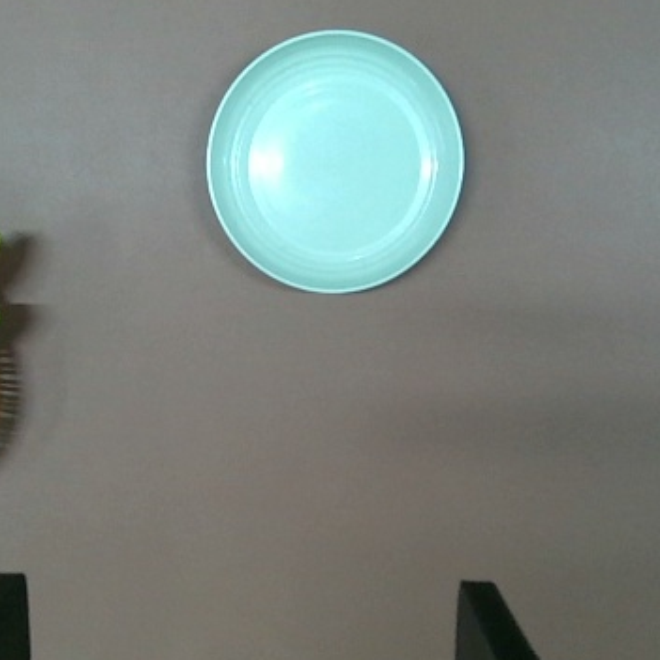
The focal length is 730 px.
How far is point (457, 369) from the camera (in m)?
0.611
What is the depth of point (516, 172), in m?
0.581
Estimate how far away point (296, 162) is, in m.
0.583
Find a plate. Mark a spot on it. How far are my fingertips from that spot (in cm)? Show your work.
Where the fingertips would meet: at (244, 622), depth ≈ 16.4 cm
Plate: at (335, 141), depth ≈ 57.9 cm
Ahead = object depth - fingertip depth = 57.9 - 16.4 = 41.5 cm
Right of the fingertips ≈ 4.7 cm
Down from the fingertips ≈ -22.5 cm
Total distance = √(ahead² + right² + down²) = √(41.5² + 4.7² + (-22.5)²) = 47.4 cm
